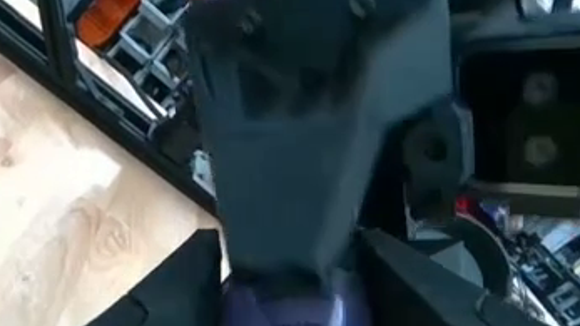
- Identify the one closer to the camera: pixel <178, 303> or pixel <513, 69>.
- pixel <178, 303>
- Compared to pixel <300, 157>, how much farther from the lens is pixel <61, 119> (millimeters)? Roughly is fine.
- 330 mm
- Along the viewing direction, how far away is pixel <490, 66> (millimeters)? Roughly is fine.
- 154 mm
- What's the depth to pixel <17, 56> (millimeters)? Roughly is fine.
- 426 mm
- Depth to pixel <457, 39>, please. Give it in millimeters. Roughly is fine.
- 152 mm
- Length of the straight line joining pixel <513, 69> and pixel <61, 119> (millimeters)? Roughly is fine.
- 368 mm
